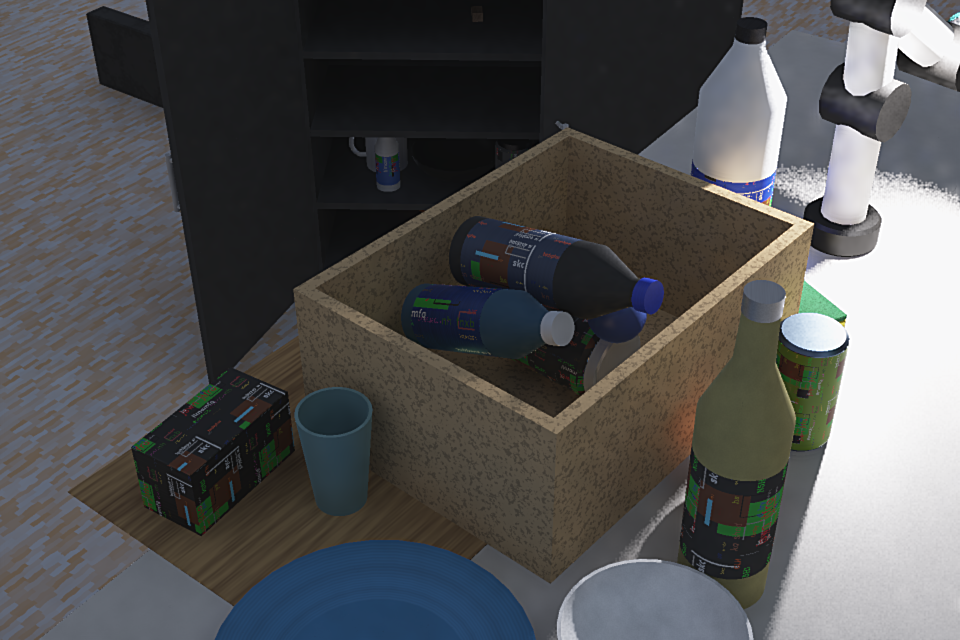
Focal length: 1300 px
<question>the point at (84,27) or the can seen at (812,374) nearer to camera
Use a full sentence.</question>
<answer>In the comparison between the point at (84,27) and the can seen at (812,374), the closer to the camera is the can seen at (812,374).</answer>
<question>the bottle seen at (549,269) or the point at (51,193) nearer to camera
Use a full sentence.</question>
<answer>In the comparison between the bottle seen at (549,269) and the point at (51,193), the closer to the camera is the bottle seen at (549,269).</answer>
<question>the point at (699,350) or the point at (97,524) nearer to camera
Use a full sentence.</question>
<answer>In the comparison between the point at (699,350) and the point at (97,524), the closer to the camera is the point at (699,350).</answer>
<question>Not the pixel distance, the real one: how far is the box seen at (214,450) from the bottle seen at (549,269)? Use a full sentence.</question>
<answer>The box seen at (214,450) and the bottle seen at (549,269) sit about 33.5 cm from each other.</answer>
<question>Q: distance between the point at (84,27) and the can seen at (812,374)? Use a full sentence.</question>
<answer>Going straight from the point at (84,27) to the can seen at (812,374) covers 323.7 cm.</answer>
